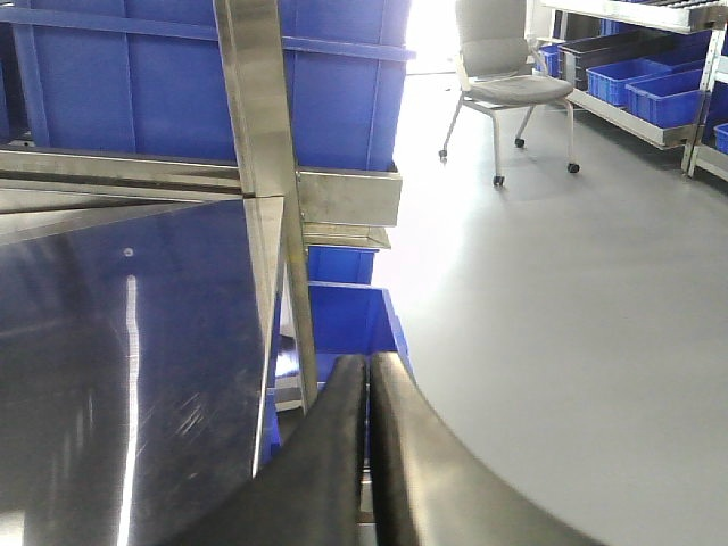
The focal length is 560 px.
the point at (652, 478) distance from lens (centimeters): 122
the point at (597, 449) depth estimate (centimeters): 130
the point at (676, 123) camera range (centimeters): 282
